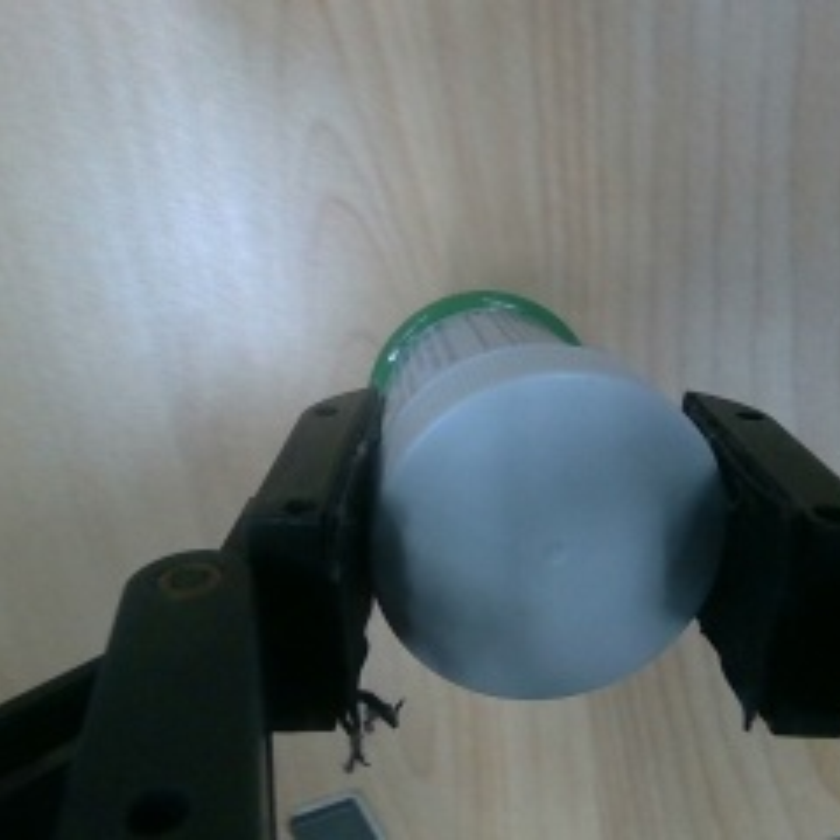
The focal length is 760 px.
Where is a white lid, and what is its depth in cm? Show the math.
Location: (551, 491)
Edge pixels: (532, 698), (566, 346)
Apparent size = √((566 − 532)² + (698 − 346)²) = 354 px
True size ≈ 3.9 cm
Depth = focal length × true size ÷ apparent size = 760 × 3.9 ÷ 354 = 8.4 cm
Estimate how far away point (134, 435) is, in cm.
17.8
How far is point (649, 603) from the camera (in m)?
0.084
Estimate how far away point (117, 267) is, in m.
0.166
